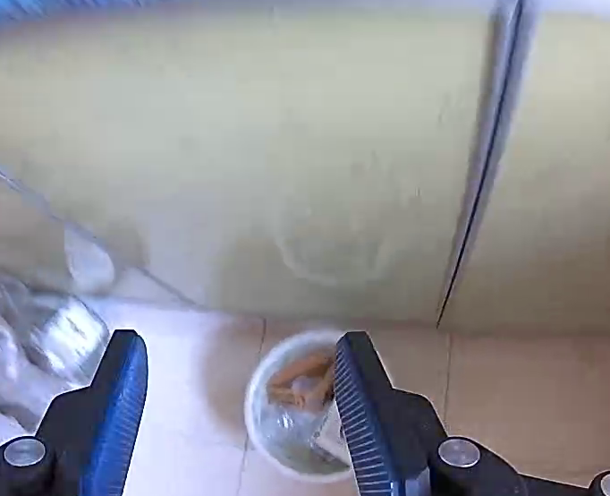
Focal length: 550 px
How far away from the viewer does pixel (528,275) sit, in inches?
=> 16.5
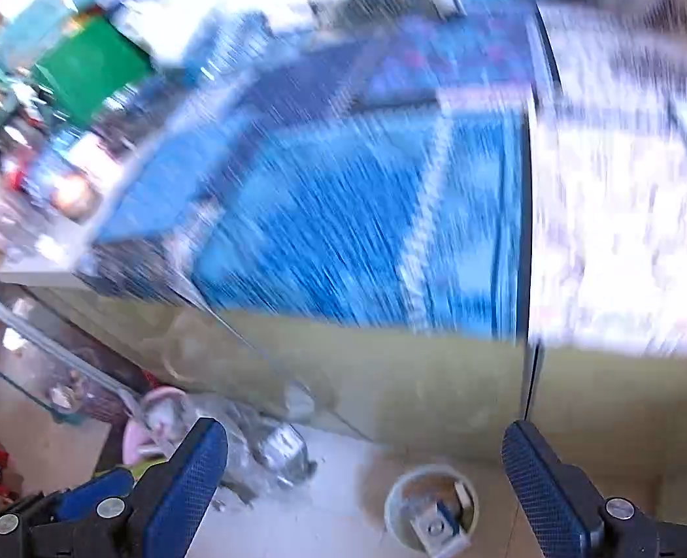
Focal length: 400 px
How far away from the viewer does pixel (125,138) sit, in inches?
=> 21.4
